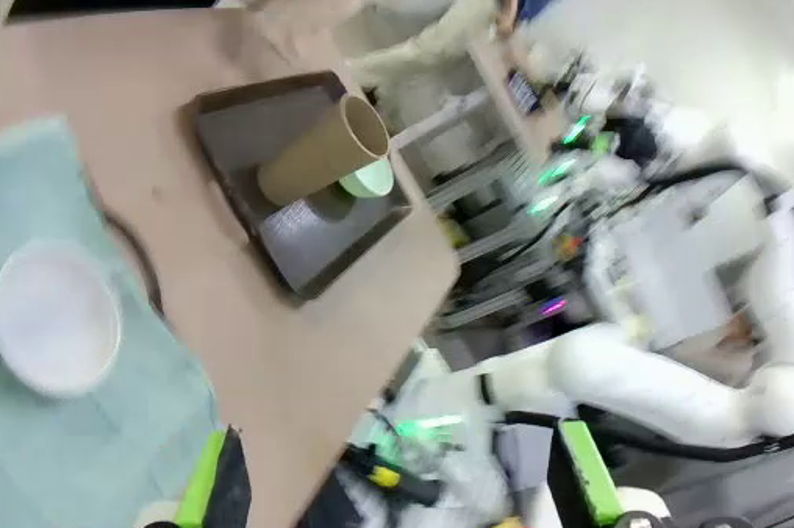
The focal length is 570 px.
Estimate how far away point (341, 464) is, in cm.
82.9
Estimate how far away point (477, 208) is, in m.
2.804
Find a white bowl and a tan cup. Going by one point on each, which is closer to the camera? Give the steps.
White bowl: at (53, 306), depth ~ 39.5 cm
Tan cup: at (349, 136), depth ~ 61.5 cm
Comparison: 39.5 < 61.5
Answer: white bowl
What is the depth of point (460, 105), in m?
2.263
